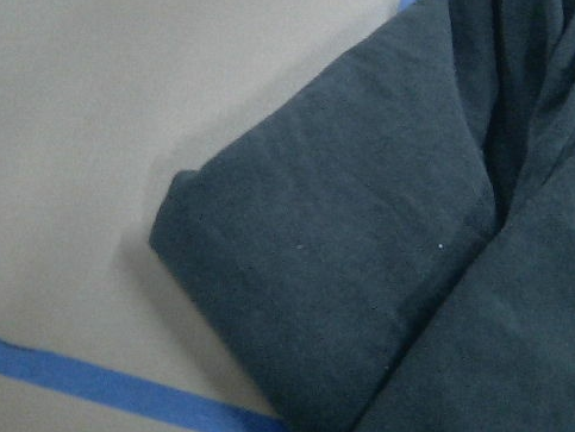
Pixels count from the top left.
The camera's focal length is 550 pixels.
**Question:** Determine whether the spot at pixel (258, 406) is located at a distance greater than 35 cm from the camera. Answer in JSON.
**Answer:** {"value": false}

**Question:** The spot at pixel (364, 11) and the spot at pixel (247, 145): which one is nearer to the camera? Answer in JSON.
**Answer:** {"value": "spot at pixel (247, 145)"}

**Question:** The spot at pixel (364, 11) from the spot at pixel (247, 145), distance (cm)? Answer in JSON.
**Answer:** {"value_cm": 11.7}

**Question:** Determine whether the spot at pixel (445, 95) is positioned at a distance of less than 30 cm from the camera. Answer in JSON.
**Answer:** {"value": true}

